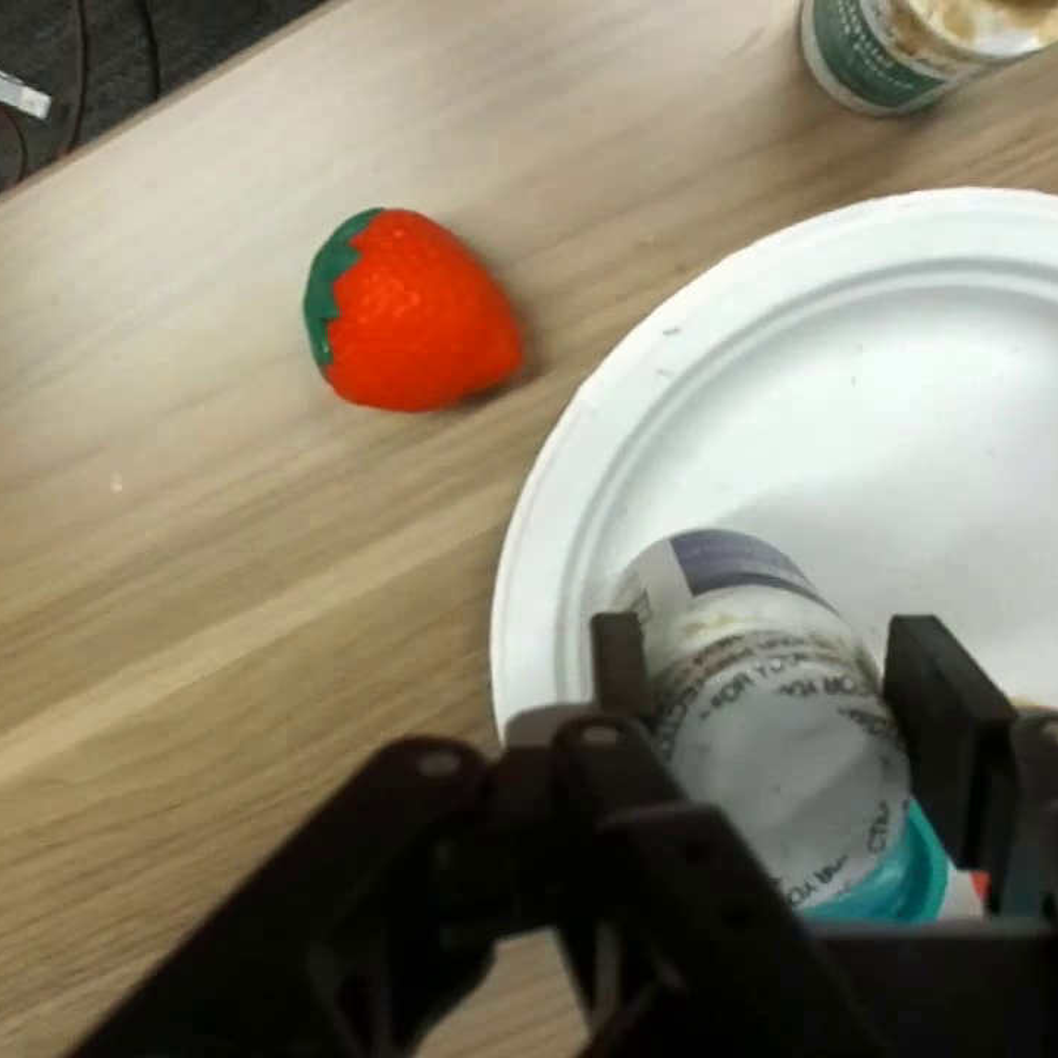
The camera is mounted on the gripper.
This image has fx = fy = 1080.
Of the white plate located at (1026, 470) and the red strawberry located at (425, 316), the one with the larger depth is the white plate.
